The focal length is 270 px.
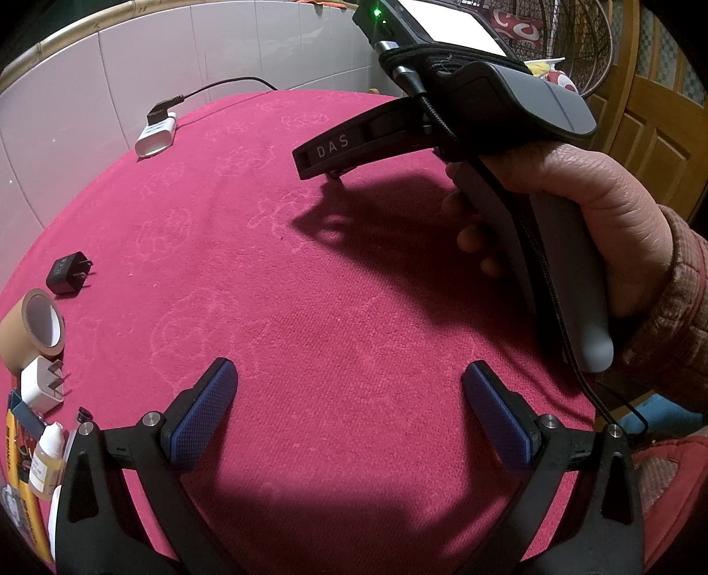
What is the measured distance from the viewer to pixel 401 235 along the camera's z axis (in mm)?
162

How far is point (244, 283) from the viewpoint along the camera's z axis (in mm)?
142

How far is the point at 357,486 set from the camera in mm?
86

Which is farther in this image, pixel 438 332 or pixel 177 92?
pixel 177 92

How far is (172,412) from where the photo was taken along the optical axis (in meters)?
0.07

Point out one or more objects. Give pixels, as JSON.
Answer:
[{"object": "black charger", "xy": [66, 273]}]

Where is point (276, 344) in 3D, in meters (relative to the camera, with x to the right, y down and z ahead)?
(-0.034, 0.025, 0.121)

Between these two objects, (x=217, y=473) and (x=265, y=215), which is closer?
(x=217, y=473)

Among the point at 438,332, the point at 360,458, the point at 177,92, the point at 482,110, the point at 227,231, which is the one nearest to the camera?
the point at 482,110

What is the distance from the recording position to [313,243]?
158mm

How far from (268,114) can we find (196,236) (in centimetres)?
24.1

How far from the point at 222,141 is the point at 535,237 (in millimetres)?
318

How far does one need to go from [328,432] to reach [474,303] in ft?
0.31

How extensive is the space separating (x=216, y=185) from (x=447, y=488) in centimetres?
25.6

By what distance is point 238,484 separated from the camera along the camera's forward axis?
3.27 inches

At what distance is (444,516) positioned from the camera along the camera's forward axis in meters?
0.08

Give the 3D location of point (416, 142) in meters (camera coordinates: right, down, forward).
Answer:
(0.026, -0.059, 0.096)

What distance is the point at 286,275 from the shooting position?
144mm
